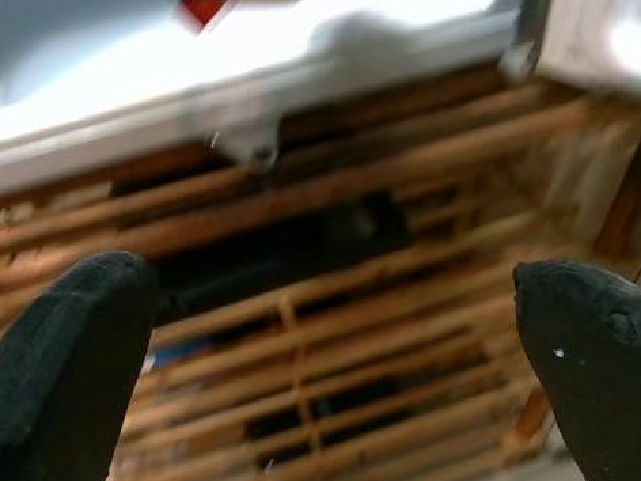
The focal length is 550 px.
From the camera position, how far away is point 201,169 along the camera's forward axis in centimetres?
31.5

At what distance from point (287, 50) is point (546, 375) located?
243 millimetres

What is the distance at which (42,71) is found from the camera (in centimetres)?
30.0

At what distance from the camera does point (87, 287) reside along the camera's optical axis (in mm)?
76

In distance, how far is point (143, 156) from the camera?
29.5 centimetres

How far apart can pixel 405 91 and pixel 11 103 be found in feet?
0.723

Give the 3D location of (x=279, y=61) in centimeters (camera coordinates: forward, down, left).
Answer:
(29.0, -9.6, 2.3)

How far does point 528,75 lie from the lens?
1.068 feet

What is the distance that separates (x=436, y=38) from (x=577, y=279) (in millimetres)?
244

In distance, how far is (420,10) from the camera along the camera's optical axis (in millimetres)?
309

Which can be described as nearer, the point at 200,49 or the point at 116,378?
the point at 116,378

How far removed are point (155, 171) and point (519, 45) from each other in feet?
0.714

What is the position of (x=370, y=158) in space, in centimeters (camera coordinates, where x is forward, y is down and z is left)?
(32.6, -4.9, -2.9)

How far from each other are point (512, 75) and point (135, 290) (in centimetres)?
29.5

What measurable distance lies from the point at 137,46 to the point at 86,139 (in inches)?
2.79

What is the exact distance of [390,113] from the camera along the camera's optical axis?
1.059 feet

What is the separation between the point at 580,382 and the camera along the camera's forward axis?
0.084 metres

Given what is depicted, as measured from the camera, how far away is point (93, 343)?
7.1 cm

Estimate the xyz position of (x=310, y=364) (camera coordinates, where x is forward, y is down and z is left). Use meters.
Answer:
(0.455, 0.102, 0.009)

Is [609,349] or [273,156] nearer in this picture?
[609,349]

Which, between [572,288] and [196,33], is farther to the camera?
[196,33]
